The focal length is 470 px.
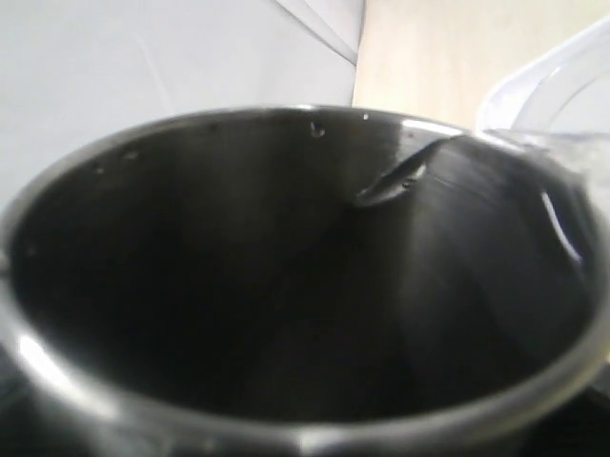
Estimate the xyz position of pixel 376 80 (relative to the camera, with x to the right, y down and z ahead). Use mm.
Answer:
(97, -168, 625)

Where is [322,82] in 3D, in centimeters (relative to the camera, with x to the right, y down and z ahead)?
(2.8, -17.4, 65.4)

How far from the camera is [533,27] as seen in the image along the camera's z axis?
409mm

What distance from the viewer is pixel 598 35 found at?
1.102 feet

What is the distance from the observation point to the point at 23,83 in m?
0.41

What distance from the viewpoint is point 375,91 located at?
2.016ft

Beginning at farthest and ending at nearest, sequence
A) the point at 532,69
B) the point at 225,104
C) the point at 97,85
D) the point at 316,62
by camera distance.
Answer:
the point at 316,62
the point at 225,104
the point at 97,85
the point at 532,69

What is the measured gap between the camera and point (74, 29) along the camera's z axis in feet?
1.50

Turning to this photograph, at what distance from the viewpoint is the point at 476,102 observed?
433 mm

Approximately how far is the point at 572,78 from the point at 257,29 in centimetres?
40.5

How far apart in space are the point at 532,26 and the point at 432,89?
0.11 m

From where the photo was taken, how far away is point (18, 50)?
0.41 meters

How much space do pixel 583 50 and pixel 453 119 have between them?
0.12 m

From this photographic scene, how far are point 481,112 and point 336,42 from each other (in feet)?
1.16

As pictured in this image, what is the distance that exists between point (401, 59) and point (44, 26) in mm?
393

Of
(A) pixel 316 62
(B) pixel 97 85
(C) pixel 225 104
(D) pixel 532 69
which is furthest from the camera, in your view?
(A) pixel 316 62

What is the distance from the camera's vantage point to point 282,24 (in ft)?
2.16

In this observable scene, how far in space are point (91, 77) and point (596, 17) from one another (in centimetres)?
43.2

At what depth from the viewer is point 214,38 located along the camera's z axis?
572 mm

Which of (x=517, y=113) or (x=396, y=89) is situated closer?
(x=517, y=113)

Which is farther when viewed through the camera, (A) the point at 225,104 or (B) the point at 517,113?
(A) the point at 225,104

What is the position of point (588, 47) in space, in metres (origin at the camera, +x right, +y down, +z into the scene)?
(0.206, -0.116, 0.342)
